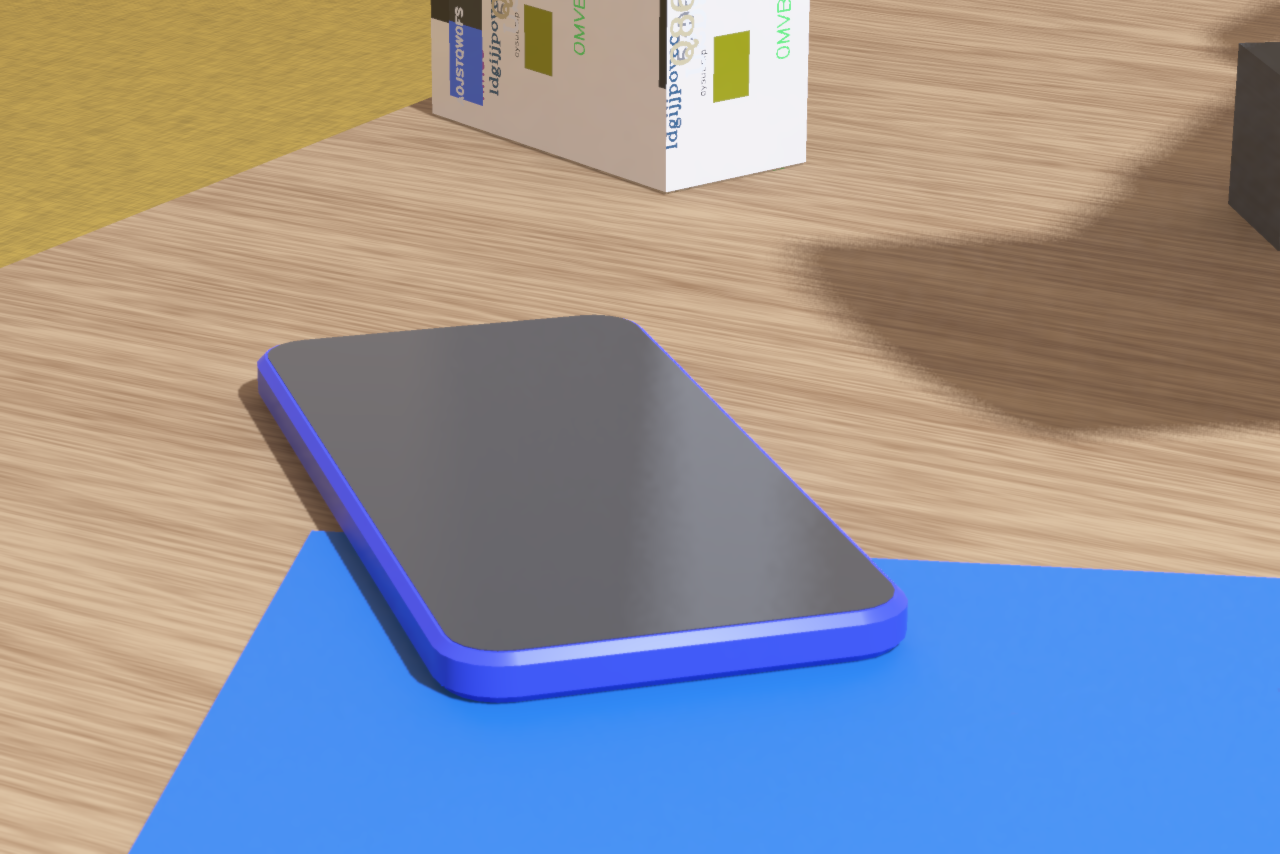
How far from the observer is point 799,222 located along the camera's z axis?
745 mm

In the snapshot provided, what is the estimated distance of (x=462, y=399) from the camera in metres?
0.605

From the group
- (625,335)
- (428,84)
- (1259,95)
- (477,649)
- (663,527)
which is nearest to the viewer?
(477,649)

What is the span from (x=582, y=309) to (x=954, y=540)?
141mm

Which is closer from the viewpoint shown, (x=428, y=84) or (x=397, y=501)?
(x=397, y=501)

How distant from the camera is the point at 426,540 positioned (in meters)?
0.541

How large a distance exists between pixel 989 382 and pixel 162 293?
0.172 m

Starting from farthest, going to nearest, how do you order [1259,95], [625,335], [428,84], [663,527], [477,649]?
[428,84] > [1259,95] > [625,335] > [663,527] > [477,649]

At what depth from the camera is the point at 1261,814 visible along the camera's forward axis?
0.469 metres

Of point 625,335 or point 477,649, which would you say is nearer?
point 477,649

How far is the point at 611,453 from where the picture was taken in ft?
1.901

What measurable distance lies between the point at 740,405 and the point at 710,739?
149 millimetres

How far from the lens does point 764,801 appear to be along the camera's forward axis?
1.549ft

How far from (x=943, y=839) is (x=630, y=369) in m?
0.179

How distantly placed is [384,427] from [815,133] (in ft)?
0.825

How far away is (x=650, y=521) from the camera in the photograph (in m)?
0.550

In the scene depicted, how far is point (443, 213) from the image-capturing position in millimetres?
750

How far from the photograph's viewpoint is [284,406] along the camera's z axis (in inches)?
23.84

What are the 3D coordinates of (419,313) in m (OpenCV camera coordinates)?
(-0.044, -0.023, 0.682)

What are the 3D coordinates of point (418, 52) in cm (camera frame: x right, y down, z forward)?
(-22.8, -38.6, 350.1)

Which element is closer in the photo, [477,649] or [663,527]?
[477,649]

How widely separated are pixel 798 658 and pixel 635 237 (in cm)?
23.4

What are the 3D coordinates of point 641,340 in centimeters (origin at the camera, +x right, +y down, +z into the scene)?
(0.0, -1.6, 63.7)
